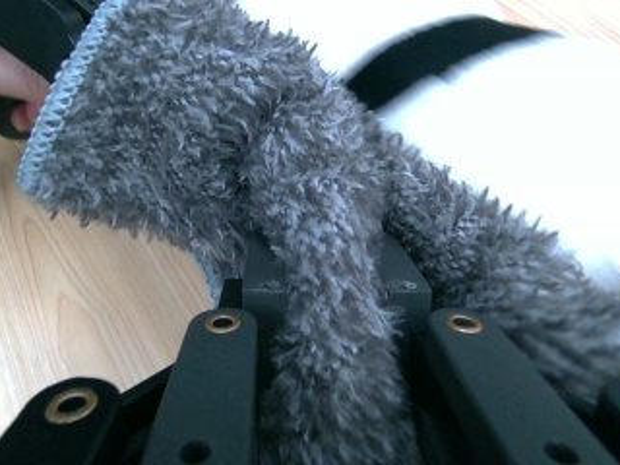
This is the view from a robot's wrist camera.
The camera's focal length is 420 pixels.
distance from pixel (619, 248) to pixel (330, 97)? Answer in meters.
Approximately 0.203 m.

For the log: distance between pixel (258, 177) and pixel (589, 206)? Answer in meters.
roughly 0.216 m

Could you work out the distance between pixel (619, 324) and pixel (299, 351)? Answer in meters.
I'd say 0.061 m.

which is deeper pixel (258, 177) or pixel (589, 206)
My answer is pixel (589, 206).

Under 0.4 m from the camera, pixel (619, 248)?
Yes

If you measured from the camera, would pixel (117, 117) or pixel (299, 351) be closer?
Pixel (299, 351) is the nearer one.

